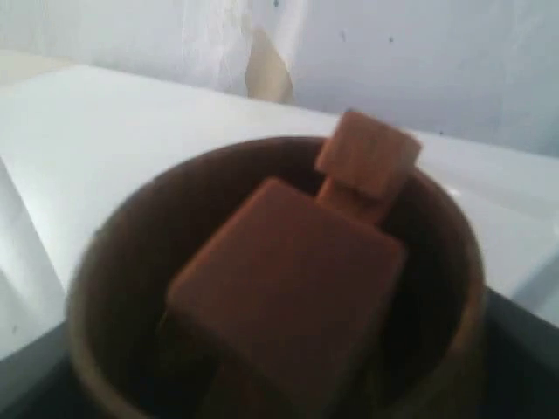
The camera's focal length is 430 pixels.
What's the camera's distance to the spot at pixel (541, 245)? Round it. Approximately 34 centimeters.
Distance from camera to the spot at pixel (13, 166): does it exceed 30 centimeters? yes
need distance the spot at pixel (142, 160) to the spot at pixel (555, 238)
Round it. About 46 centimeters.
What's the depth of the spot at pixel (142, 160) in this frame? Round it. 57 centimeters, roughly.
